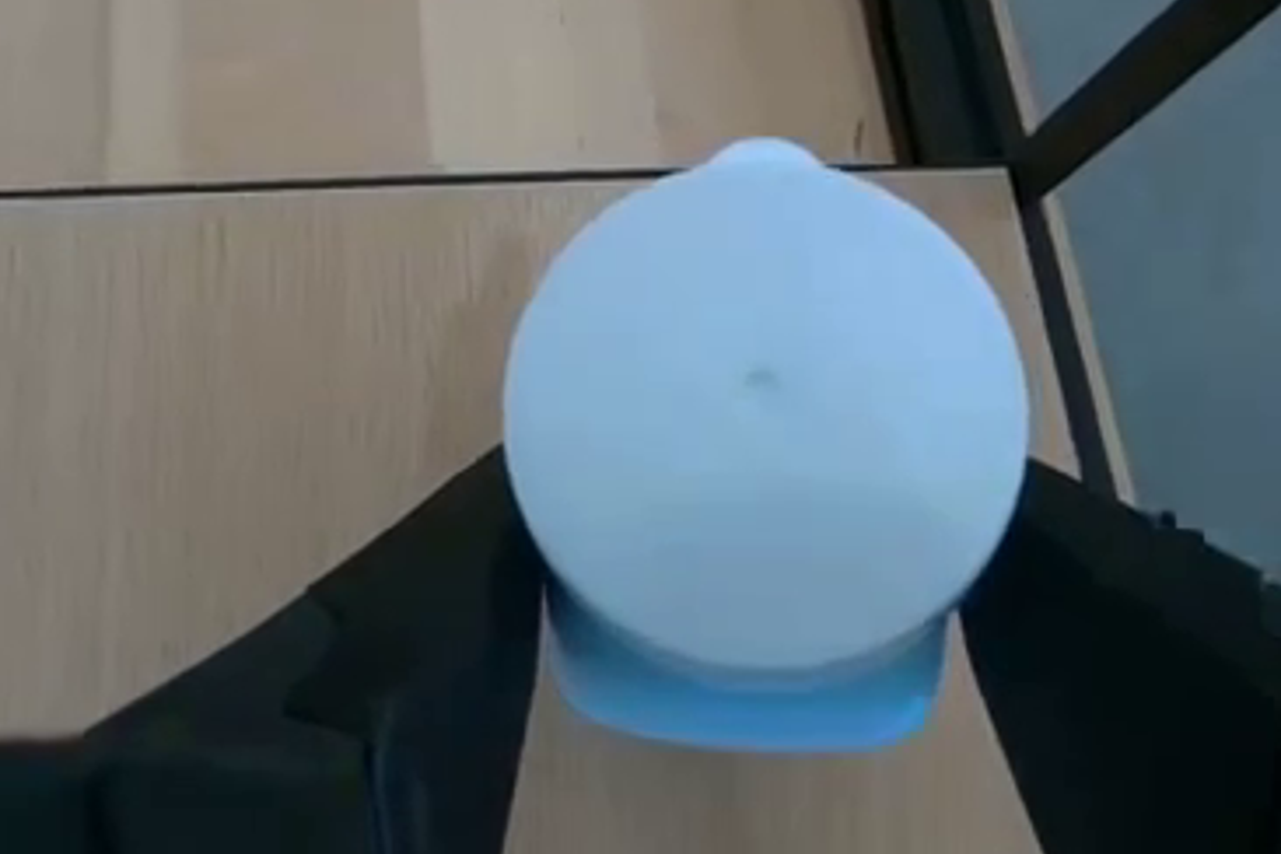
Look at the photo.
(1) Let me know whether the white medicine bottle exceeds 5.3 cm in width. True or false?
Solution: False.
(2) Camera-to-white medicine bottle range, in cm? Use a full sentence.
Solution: The range from the camera to the white medicine bottle is 8.1 cm.
